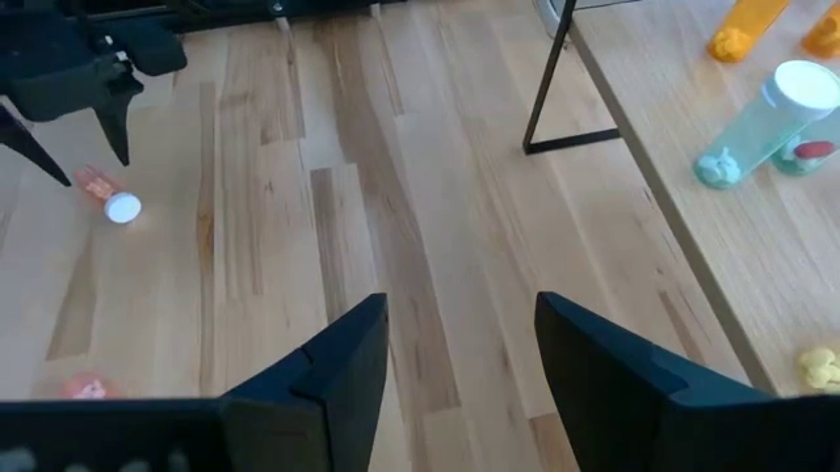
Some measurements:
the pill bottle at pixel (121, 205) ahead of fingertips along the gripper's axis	0.25m
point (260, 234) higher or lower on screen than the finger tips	higher
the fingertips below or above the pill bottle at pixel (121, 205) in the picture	below
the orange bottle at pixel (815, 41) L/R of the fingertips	right
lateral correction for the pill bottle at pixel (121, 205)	left
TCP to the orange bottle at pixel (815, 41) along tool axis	0.19m
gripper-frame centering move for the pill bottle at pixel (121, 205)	left 0.27m, then down 0.05m
